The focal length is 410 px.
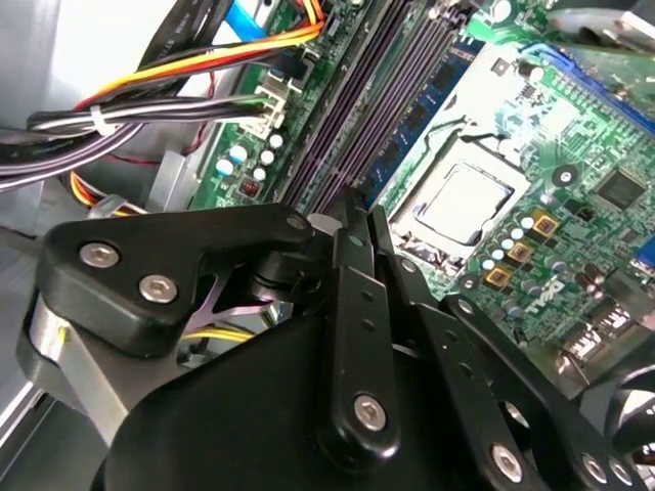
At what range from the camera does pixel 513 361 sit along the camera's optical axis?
0.347 feet

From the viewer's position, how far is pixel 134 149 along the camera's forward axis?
8.17 inches

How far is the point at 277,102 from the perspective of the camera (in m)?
0.159

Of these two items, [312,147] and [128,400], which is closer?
[128,400]

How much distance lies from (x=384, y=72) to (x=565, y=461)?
0.148 metres

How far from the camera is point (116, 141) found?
14.4cm

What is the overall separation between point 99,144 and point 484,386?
14.2 cm

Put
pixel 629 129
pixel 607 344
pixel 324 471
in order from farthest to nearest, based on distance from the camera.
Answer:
pixel 607 344
pixel 629 129
pixel 324 471

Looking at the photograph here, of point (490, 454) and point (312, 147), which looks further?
point (312, 147)

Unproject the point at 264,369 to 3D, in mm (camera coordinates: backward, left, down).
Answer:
(-73, 11, 23)

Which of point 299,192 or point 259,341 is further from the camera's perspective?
point 299,192

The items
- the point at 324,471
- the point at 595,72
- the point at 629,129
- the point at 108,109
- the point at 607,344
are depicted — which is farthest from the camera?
the point at 607,344

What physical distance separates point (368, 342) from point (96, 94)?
0.117 meters

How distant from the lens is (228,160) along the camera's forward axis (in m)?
0.188

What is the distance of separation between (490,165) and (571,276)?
0.301 feet

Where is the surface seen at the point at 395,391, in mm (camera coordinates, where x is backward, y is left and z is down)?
(-72, -12, 27)

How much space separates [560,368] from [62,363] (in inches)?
10.73

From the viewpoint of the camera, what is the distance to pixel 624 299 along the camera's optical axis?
0.730 ft

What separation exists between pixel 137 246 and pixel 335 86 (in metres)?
0.118

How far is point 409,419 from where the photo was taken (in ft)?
0.252

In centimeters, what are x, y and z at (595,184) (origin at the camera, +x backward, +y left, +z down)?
(-20.0, -13.4, -2.9)

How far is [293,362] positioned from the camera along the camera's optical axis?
0.078 metres

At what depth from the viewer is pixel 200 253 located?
0.088 m
